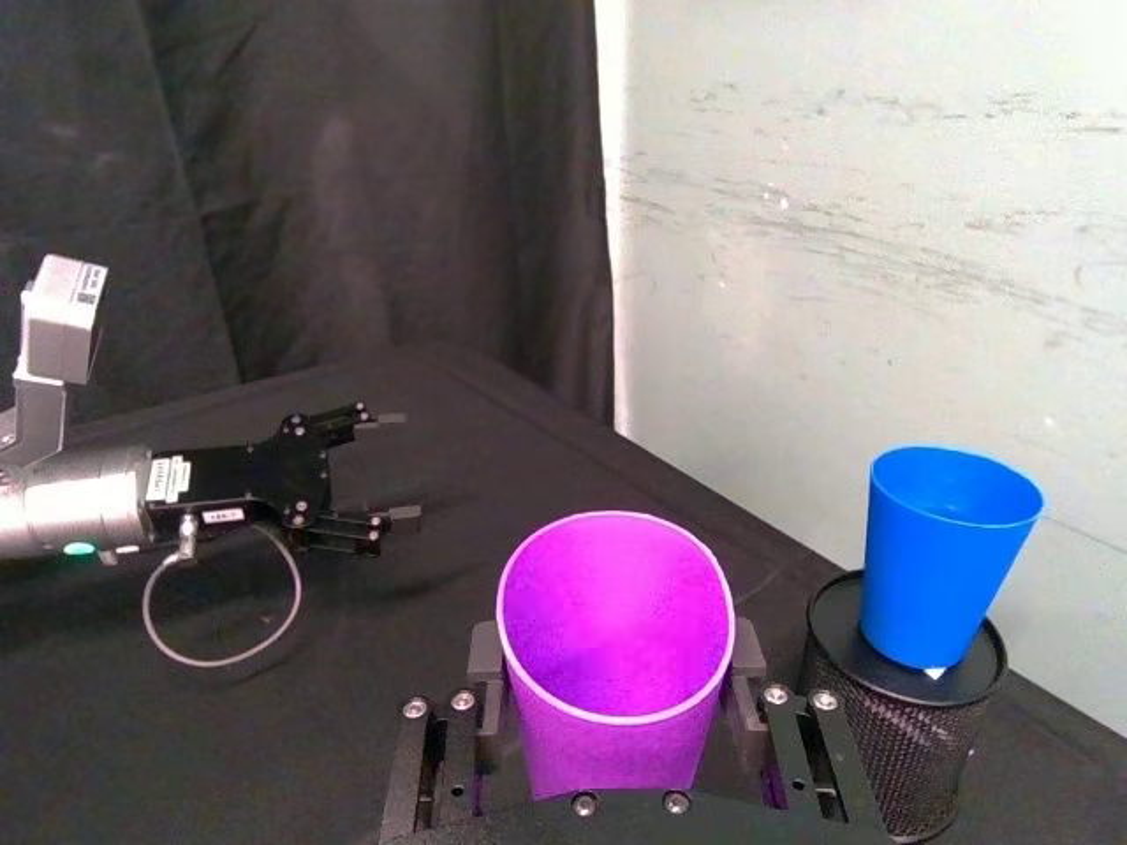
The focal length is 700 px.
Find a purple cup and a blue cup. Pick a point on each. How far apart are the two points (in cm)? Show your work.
Purple cup: pixel (617, 617), depth: about 17.5 cm
Blue cup: pixel (925, 590), depth: about 27.3 cm
Offset across the image: about 13.1 cm
Depth offset = 27.3 - 17.5 = 9.8 cm
Straight-line distance = sqrt(offset across the image^2 + depth offset^2) = sqrt(13.1^2 + 9.8^2) = 16.4 cm
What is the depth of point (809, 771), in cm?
12.4
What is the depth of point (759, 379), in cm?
87.9
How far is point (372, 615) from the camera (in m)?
0.47
